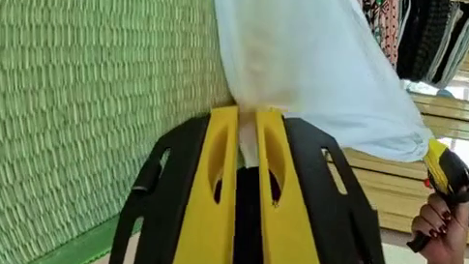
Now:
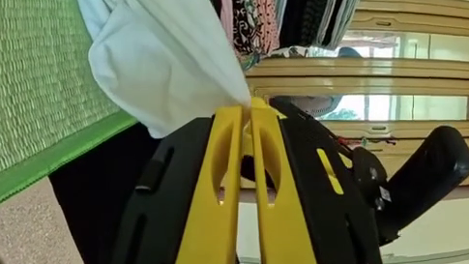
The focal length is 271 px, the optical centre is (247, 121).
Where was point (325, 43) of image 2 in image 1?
[434, 80]
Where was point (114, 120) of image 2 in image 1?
hidden
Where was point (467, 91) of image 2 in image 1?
out of view
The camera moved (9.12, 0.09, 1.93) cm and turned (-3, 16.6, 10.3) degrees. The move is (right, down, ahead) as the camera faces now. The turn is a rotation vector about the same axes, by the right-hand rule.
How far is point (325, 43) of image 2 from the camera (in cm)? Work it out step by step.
Same point in image 1: (434, 80)
Lens distortion: too large to triangulate
Depth by eye ≈ 110.6 cm
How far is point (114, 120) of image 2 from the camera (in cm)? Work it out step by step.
Same point in image 1: hidden, so can't triangulate
Depth by eye ≈ 26.8 cm
